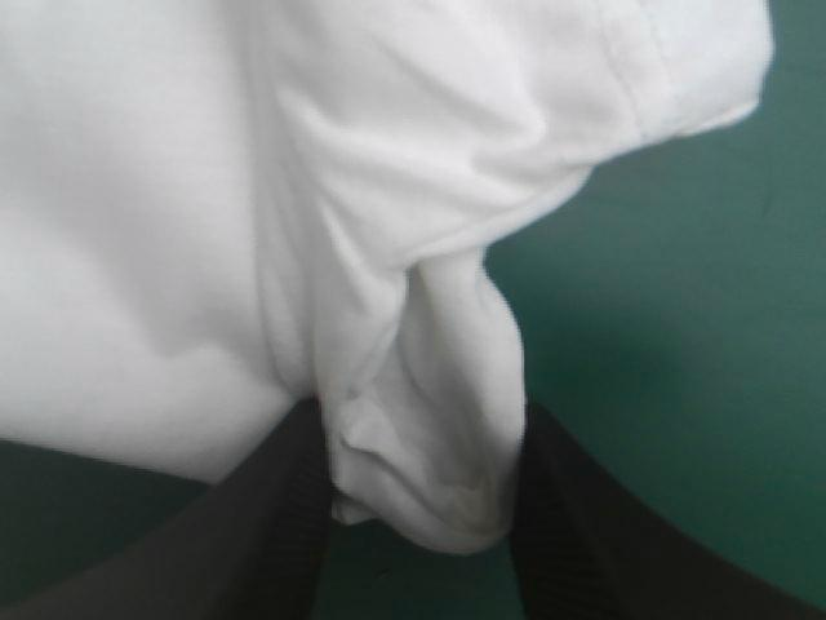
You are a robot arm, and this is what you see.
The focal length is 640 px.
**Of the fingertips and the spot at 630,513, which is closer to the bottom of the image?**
The spot at 630,513.

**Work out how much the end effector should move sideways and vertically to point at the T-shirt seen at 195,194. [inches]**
1.4in left / 1.9in up.

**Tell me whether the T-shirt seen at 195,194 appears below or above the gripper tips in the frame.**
Above.

